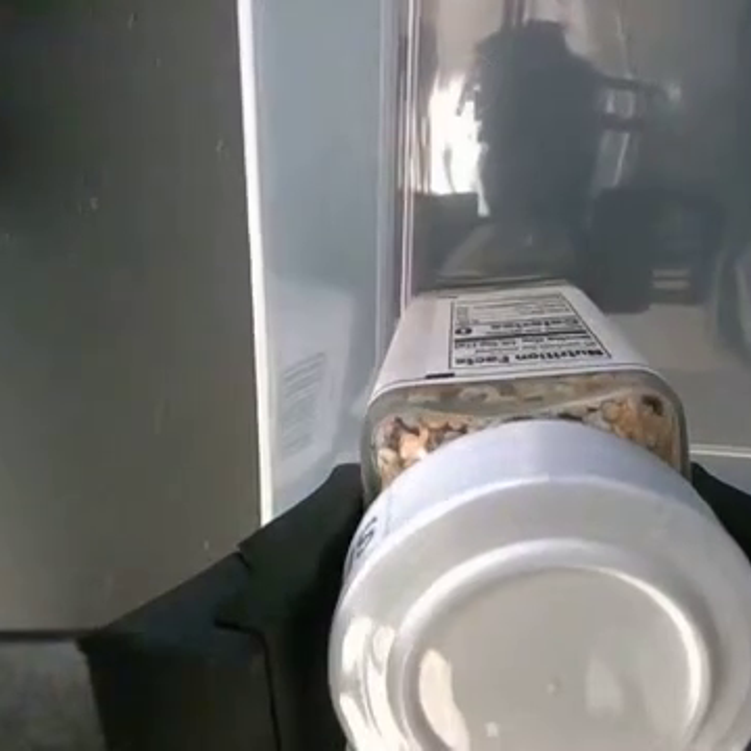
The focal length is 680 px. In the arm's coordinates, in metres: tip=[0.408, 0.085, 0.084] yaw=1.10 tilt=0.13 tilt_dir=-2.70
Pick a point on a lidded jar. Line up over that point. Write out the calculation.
Lidded jar: at (551, 545)
Spot straight below the gripper: (517, 500)
Offset right in the image ≈ 0.004 m
Offset up in the image ≈ 0.017 m, ignoring height (the point only appears below the landing spot because of the viewpoint)
Image right, in the arm's axes = (cos(yaw), sin(yaw)) = (cos(1.10), sin(1.10)) = (0.454, 0.891)
Image up, in the arm's axes = (-sin(yaw), cos(yaw)) = (-0.891, 0.454)
Move = offset right * image right + offset up * image up = 0.004 * (0.454, 0.891) + 0.017 * (-0.891, 0.454) = (-0.013, 0.011) m
Goal = tip + move = (0.408, 0.085) + (-0.013, 0.011) = (0.395, 0.096) m
Distance to move = sqrt((-0.013)^2 + 0.011^2) = 0.017 m
Lined up before moving (within 0.02 m)? 0.017 < 0.02, so yes
